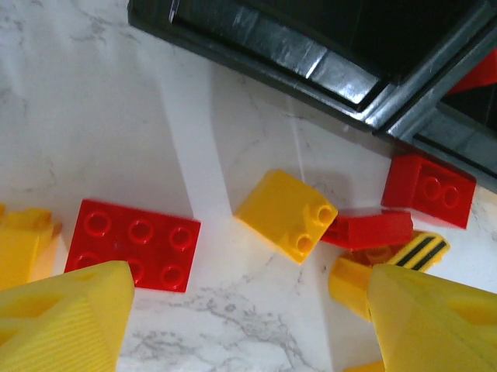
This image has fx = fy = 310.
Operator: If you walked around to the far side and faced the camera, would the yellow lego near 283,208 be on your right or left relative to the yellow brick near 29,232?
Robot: Left
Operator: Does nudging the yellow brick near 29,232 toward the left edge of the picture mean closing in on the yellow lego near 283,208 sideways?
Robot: No
